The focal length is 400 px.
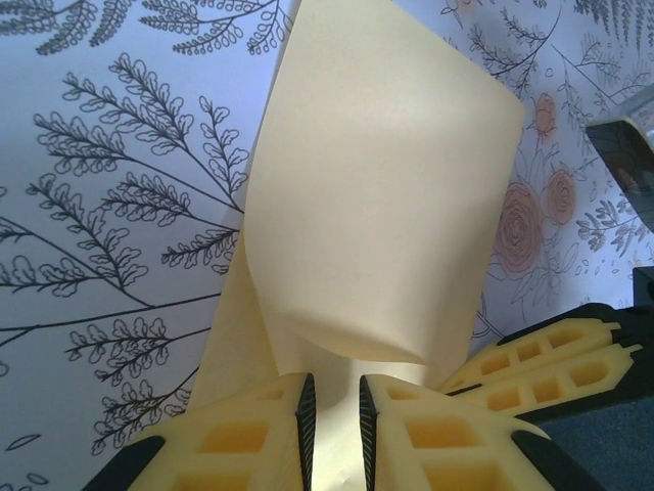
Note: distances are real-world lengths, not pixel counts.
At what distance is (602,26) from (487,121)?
0.125 meters

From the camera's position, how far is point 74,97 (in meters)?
0.078

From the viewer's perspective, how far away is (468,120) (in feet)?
0.483

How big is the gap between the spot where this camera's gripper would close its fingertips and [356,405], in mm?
29

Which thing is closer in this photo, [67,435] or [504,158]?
[67,435]

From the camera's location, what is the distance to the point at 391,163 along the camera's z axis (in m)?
0.126

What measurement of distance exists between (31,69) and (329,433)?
111 mm

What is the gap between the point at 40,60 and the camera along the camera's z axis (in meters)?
0.075

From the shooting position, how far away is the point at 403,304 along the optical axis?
0.129m

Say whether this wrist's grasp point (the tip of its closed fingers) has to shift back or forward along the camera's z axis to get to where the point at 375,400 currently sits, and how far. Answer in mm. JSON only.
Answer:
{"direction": "back", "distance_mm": 19}

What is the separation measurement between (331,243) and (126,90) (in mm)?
62

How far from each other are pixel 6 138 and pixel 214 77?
43 mm

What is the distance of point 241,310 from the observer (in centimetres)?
9.9

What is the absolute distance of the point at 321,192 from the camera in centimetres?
11.1

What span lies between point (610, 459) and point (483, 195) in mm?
92

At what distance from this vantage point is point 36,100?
0.075 metres

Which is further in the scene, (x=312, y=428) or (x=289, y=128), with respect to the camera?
(x=289, y=128)

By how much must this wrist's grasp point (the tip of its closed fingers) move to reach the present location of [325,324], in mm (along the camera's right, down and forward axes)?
(-3, -12, 19)

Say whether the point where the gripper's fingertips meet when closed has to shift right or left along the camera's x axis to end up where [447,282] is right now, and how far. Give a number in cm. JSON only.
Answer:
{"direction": "right", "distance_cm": 4.0}

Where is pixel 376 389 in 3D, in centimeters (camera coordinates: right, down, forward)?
(0.9, 2.9, 7.9)

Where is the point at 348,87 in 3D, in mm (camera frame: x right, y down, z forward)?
(5, -46, 116)

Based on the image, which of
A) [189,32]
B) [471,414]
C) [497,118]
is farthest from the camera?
[497,118]

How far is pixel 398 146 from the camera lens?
0.418 ft

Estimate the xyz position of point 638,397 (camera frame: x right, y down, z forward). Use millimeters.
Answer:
(70, 34, 90)

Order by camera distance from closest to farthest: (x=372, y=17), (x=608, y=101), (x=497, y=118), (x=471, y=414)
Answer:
(x=471, y=414), (x=372, y=17), (x=497, y=118), (x=608, y=101)

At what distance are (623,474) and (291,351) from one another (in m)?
0.085

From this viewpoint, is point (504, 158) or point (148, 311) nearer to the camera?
point (148, 311)
